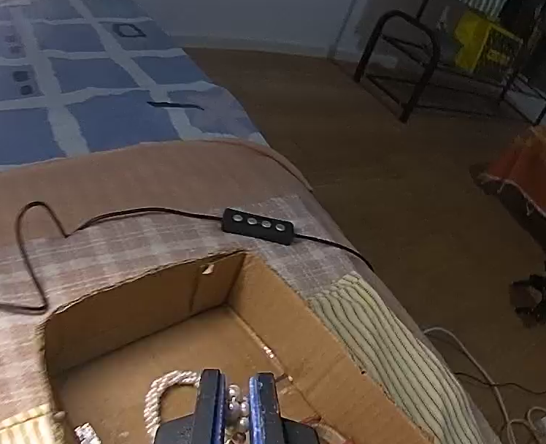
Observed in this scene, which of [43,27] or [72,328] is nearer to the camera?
[72,328]

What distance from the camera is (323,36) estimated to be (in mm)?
1943

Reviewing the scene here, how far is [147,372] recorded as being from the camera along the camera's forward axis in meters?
0.285

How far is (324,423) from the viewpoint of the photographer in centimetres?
29.9

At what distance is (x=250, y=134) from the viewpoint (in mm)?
611

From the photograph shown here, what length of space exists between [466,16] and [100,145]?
190.6 centimetres

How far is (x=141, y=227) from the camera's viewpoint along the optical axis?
392 millimetres

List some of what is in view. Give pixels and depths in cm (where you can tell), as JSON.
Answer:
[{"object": "pearl strand", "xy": [237, 415]}, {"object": "open cardboard box", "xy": [371, 392], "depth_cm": 27.1}]

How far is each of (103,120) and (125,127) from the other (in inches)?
1.21

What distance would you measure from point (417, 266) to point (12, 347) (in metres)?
0.958

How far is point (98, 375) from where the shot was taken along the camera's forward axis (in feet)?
0.884

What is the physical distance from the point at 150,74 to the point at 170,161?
0.878 feet

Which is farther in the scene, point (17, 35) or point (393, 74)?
point (393, 74)

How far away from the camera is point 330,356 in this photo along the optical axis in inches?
11.43

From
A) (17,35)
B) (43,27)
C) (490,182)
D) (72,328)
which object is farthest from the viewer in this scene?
(490,182)

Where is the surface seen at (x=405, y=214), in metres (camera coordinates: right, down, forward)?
(0.369, -0.026, 1.218)

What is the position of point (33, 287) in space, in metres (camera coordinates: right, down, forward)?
(-0.185, 0.047, 0.310)

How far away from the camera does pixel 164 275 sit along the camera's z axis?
0.285 metres
